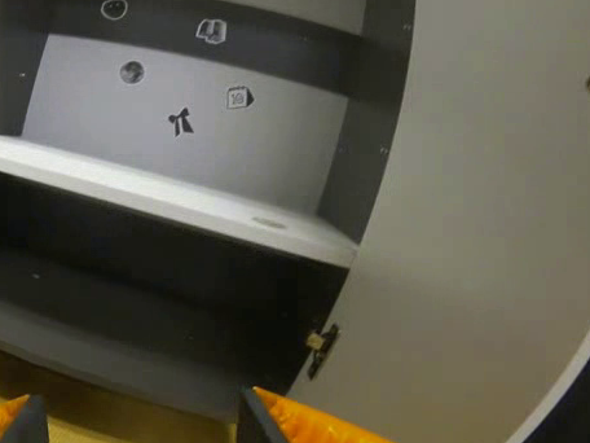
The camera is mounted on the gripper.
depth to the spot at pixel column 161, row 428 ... 19 in
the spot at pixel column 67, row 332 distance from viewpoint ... 17 in
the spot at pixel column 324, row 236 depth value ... 18 in
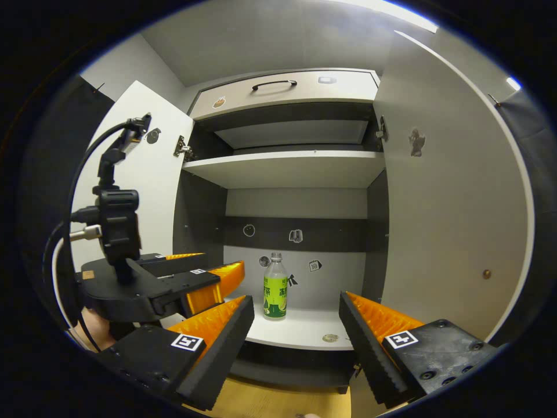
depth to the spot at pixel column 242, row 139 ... 24 in
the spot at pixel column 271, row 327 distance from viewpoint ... 15 in
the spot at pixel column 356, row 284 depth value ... 20 in
